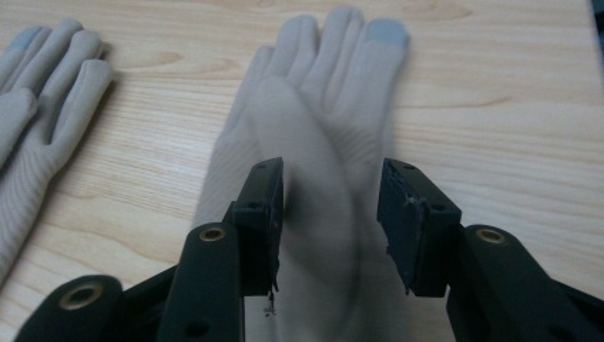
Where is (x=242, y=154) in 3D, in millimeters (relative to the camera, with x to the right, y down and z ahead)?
(-28, -8, 146)

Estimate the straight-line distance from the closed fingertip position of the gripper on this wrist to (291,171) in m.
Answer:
0.016

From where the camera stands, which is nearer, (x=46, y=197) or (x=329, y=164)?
(x=329, y=164)

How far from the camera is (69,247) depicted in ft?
0.452

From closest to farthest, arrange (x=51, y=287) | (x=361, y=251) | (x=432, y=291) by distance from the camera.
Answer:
(x=432, y=291) → (x=361, y=251) → (x=51, y=287)

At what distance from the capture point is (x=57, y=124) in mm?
155

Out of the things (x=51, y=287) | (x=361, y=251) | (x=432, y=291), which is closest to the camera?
(x=432, y=291)

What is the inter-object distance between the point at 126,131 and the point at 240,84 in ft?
0.217

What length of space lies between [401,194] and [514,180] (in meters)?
0.080

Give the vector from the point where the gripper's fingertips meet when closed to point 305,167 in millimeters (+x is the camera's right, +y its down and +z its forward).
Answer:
(-7, -8, 6)

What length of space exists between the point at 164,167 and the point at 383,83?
4.60 inches

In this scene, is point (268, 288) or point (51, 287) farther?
point (51, 287)

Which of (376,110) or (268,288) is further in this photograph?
(376,110)

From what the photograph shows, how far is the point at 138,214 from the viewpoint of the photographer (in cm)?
14.2

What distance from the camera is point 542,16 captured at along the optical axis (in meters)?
0.175

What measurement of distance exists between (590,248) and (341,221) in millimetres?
98

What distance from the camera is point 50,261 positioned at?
13.6 centimetres

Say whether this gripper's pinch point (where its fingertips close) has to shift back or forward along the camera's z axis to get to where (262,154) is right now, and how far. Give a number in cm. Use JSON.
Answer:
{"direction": "forward", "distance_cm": 2.3}

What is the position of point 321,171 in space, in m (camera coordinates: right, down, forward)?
(0.007, 0.000, 0.116)

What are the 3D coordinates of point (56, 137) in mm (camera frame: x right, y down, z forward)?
(-121, -16, 151)

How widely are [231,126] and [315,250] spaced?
0.283ft

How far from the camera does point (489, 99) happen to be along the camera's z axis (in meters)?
0.153

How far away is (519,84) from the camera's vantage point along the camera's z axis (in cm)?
15.5

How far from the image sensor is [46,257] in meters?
0.137

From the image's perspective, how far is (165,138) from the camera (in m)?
0.161

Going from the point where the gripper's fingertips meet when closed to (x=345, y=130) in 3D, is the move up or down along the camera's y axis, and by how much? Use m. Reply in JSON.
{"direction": "up", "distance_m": 0.024}
